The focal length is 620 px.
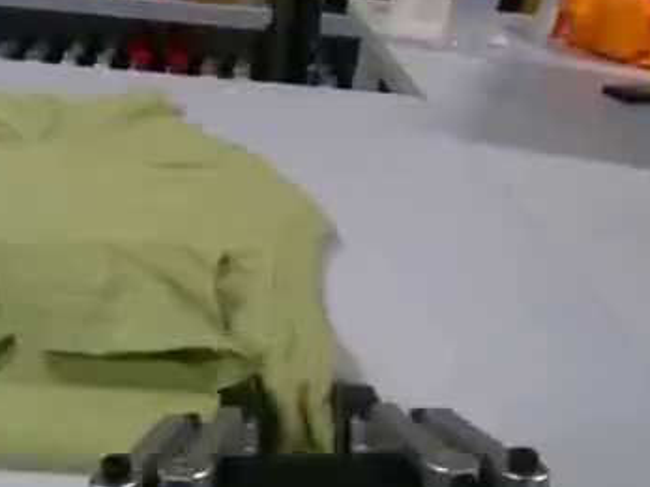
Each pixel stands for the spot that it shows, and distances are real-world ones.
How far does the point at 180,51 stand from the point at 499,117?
2.954 ft

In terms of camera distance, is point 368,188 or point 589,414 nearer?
point 589,414

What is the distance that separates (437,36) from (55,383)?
32.62 inches

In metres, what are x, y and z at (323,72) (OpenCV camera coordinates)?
(-0.007, -0.371, 1.370)

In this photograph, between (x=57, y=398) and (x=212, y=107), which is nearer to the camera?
(x=57, y=398)

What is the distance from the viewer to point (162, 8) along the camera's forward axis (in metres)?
1.200

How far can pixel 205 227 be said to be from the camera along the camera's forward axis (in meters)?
0.332

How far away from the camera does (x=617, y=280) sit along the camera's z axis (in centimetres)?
35.9

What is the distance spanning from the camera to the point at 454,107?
2.010 feet

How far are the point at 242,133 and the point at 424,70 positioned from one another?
1.079 feet

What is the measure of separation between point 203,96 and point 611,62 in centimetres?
64.4

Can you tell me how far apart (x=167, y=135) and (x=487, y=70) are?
474 millimetres

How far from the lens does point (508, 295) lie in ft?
1.076

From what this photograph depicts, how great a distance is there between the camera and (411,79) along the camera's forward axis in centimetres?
69.0

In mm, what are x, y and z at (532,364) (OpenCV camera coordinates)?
(92, 54, 280)

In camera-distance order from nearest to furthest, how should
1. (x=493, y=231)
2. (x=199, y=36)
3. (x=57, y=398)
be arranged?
1. (x=57, y=398)
2. (x=493, y=231)
3. (x=199, y=36)

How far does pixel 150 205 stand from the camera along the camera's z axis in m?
0.346

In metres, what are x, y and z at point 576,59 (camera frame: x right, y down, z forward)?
(0.351, -0.259, 0.906)

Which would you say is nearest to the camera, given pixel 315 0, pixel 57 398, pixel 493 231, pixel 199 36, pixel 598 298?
pixel 57 398

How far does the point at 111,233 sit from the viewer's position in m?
0.311

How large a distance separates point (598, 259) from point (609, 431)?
0.505ft

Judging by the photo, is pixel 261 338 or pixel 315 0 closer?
pixel 261 338

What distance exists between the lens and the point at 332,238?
353mm
